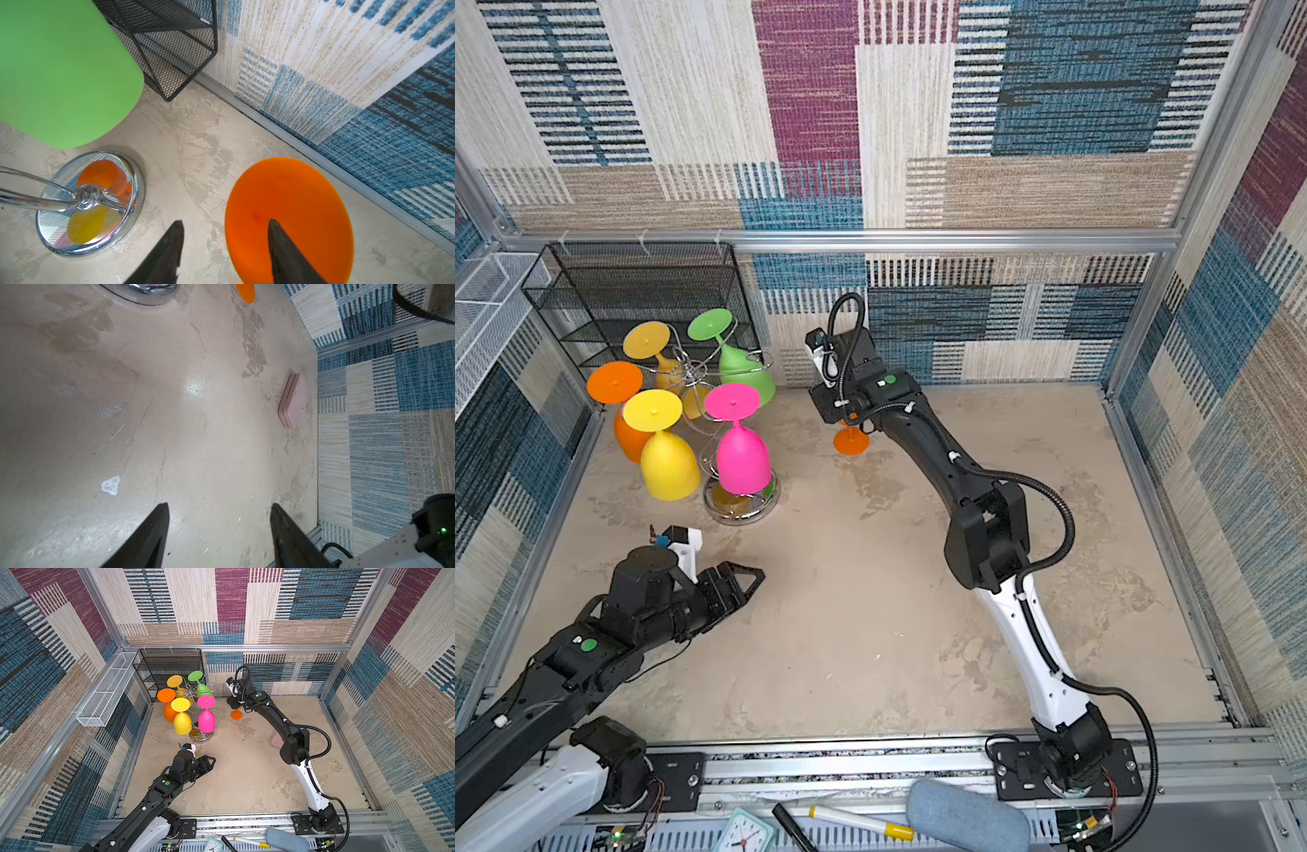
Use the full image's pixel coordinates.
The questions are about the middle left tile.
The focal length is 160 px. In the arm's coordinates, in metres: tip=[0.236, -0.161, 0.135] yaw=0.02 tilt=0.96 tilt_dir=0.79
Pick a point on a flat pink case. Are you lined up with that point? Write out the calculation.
Flat pink case: pixel (293, 399)
Spot straight below the gripper: (143, 481)
Offset right in the picture ≈ 0.363 m
Offset up in the picture ≈ 0.150 m
Picture right, in the arm's axes = (cos(yaw), sin(yaw)) = (cos(0.02), sin(0.02)) = (1.000, 0.020)
Picture up, in the arm's axes = (-sin(yaw), cos(yaw)) = (-0.020, 1.000)
Move = offset right × picture right + offset up × picture up = 0.363 × (1.000, 0.020) + 0.150 × (-0.020, 1.000) = (0.360, 0.157) m
Target = tip + move = (0.236, -0.161) + (0.360, 0.157) = (0.596, -0.004) m
Distance to move = √(0.360² + 0.157²) = 0.393 m
Lined up (within 0.02 m)? 0.393 ≥ 0.02, so no
